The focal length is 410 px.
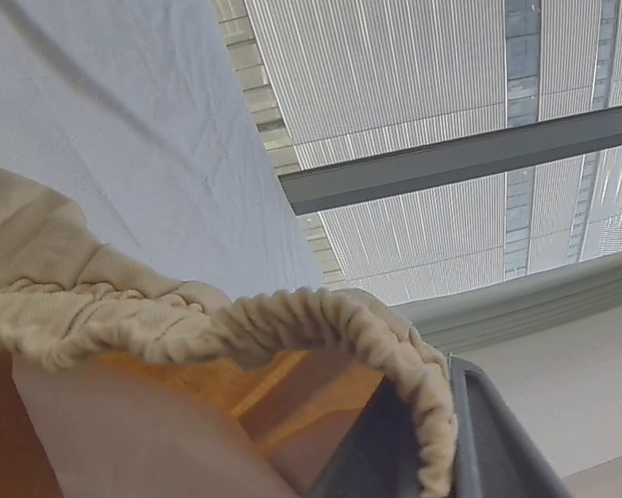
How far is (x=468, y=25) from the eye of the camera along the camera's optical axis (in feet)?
3.640

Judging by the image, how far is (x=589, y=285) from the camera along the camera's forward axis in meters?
1.793

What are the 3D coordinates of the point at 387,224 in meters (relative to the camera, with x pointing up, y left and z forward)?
(0.096, -0.304, 1.663)

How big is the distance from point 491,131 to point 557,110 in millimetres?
286

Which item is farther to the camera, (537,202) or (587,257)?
(587,257)

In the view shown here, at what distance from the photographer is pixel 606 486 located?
189.7 cm

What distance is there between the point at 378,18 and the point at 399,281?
1204 mm

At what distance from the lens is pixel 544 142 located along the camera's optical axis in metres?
1.335

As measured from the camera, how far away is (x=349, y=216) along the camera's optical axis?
1624 millimetres

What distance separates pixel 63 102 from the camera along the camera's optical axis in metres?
0.476

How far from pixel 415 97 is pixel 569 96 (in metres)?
0.628

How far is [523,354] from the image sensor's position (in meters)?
2.030

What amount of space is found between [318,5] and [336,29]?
0.320 feet

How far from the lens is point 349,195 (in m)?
1.496

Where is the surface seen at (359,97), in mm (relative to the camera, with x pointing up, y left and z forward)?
(510, -151, 1332)

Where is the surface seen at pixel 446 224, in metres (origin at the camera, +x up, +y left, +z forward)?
(0.092, -0.557, 1.669)

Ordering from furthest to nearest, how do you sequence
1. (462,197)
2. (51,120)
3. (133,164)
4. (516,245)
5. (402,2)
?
(516,245), (462,197), (402,2), (133,164), (51,120)

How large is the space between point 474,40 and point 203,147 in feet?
3.023

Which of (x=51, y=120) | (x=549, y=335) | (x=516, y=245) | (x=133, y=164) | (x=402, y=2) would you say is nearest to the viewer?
(x=51, y=120)

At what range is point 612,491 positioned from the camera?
1.867m

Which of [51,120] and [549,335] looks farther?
[549,335]

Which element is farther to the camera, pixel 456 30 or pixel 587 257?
pixel 587 257

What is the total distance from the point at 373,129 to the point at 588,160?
0.927m
